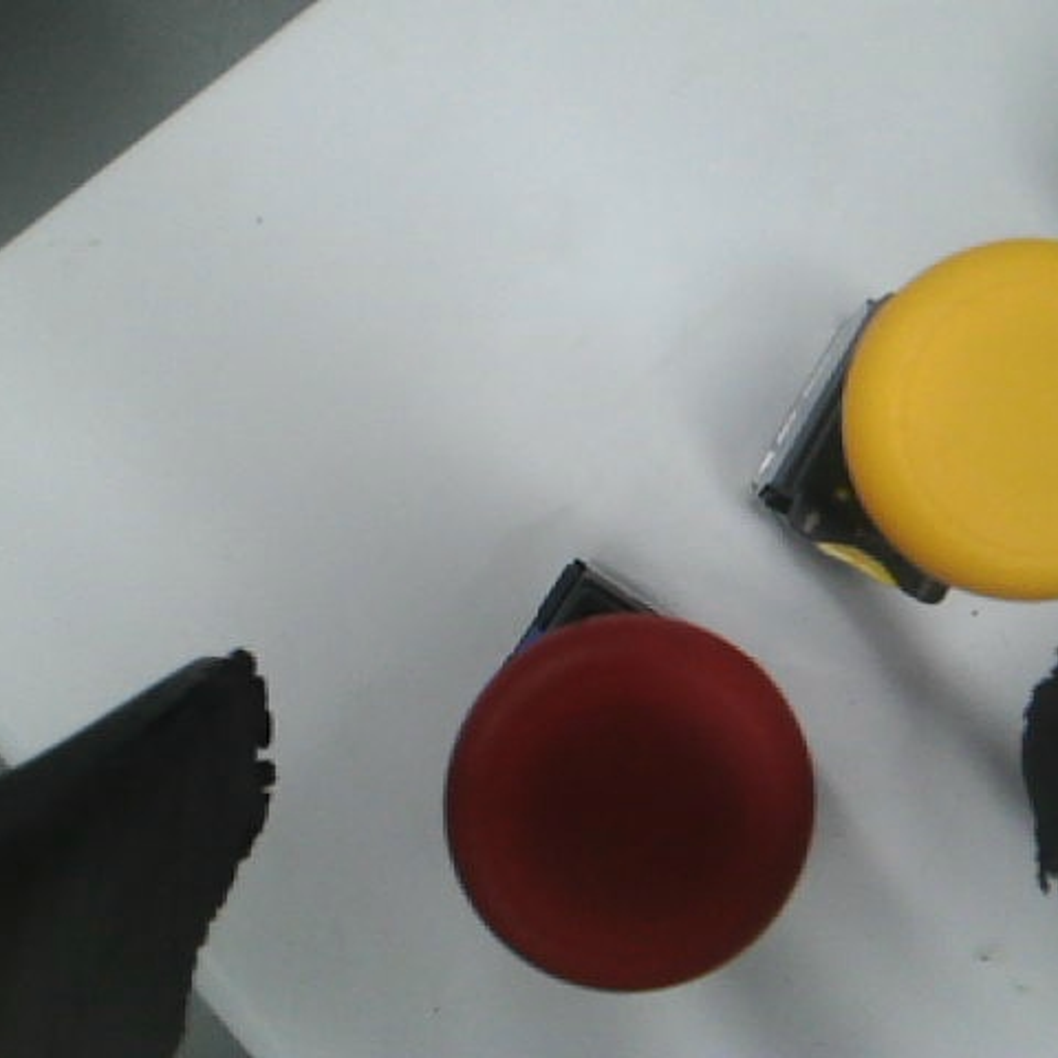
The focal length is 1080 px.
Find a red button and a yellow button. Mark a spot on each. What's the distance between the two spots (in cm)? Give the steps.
Red button: pixel (627, 801), depth ≈ 10.9 cm
Yellow button: pixel (1026, 417), depth ≈ 11.2 cm
Gap in the image plane ≈ 5.6 cm
Depth gap = 11.2 - 10.9 = 0.3 cm
Straight-line distance = √(gap in the image plane² + depth gap²) = √(5.6² + 0.3²) = 5.6 cm
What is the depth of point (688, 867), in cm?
10.9
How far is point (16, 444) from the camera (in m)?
0.18
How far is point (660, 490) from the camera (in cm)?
18.6
